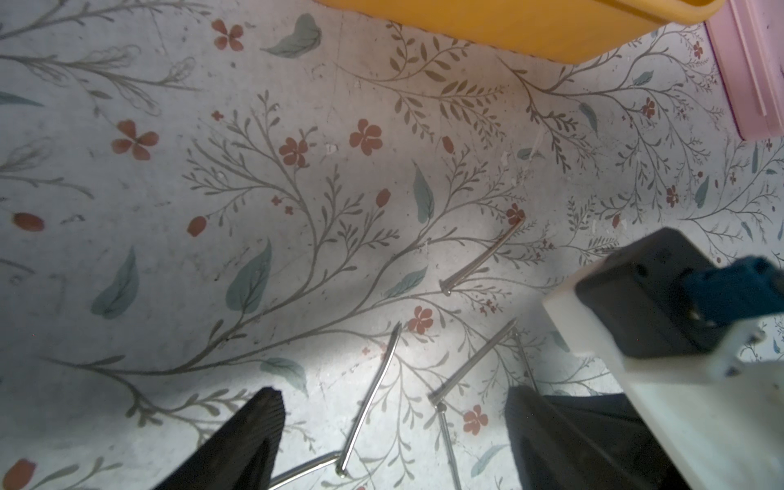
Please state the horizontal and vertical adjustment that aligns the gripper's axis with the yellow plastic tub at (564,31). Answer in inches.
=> Go 3.6 inches right and 4.6 inches up.
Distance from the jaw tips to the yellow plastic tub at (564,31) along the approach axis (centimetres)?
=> It's 11.2 centimetres.
